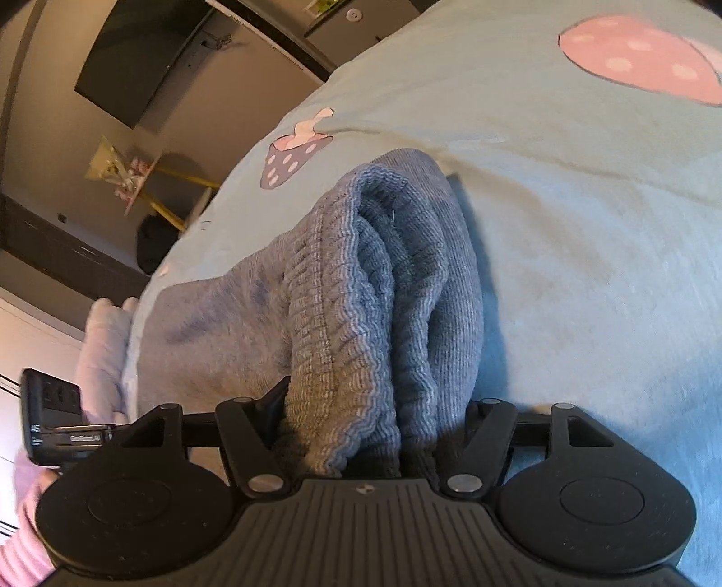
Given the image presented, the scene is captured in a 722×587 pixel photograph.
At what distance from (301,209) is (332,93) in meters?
0.217

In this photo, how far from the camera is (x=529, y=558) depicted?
0.122 feet

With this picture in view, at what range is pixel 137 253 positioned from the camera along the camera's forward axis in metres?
1.987

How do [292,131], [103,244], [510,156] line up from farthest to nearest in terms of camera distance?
[103,244], [292,131], [510,156]

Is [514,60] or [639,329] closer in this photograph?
[639,329]

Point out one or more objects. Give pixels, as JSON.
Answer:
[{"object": "stacked waistband layers", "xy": [361, 316]}]

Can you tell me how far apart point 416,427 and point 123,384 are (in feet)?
2.707

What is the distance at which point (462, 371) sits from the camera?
0.339ft

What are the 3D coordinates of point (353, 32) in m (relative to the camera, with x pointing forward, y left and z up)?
(0.952, 0.056, 1.035)

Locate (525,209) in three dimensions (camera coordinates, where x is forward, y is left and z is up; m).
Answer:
(0.139, -0.073, 0.045)

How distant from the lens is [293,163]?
359 mm

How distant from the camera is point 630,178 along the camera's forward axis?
106 millimetres

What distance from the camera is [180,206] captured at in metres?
2.044

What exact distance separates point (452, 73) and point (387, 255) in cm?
21.5

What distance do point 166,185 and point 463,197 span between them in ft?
7.745

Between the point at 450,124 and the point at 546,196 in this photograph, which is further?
the point at 450,124

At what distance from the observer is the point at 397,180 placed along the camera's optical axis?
0.114 metres

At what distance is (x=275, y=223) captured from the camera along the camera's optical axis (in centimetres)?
31.8
